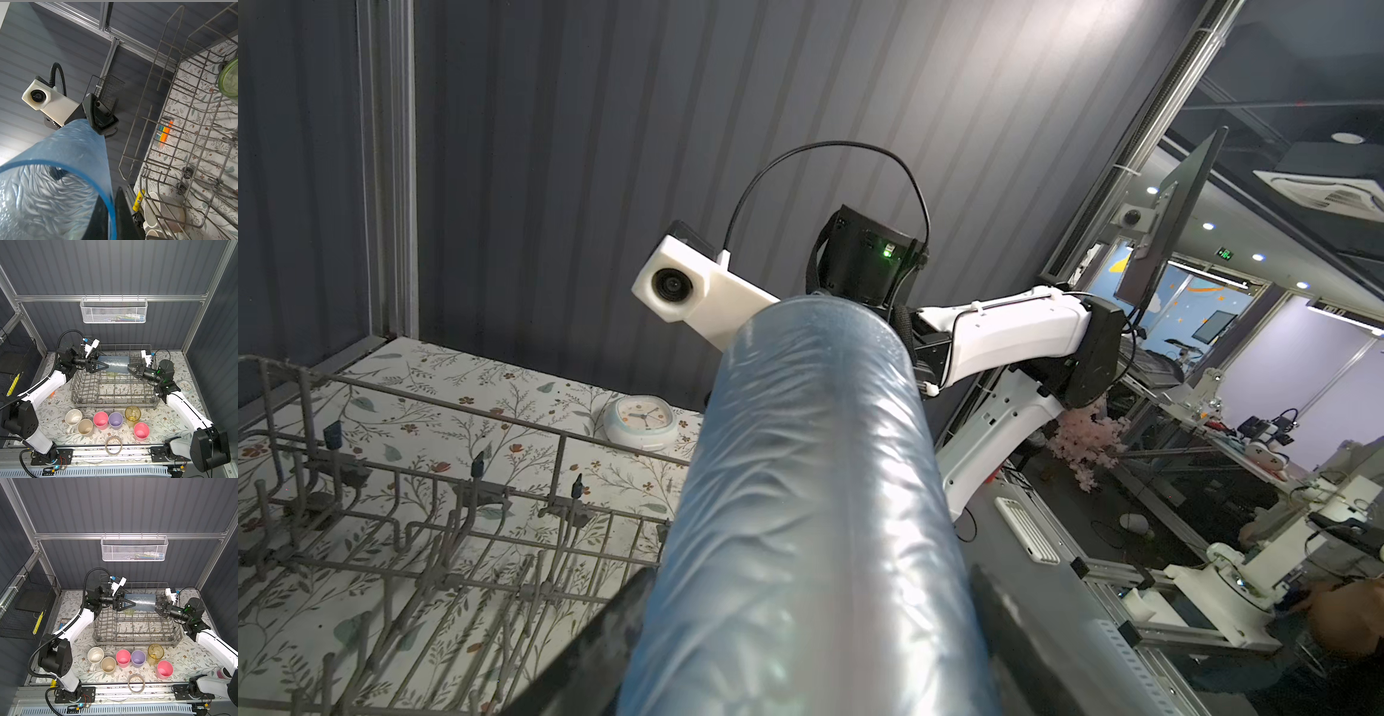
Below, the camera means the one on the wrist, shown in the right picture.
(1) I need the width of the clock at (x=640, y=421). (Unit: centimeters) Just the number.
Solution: 11.4
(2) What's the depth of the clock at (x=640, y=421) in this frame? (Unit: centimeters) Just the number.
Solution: 61.0
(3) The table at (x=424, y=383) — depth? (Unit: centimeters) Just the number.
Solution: 54.4
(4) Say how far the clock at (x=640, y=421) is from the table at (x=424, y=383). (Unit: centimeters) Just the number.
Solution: 28.1
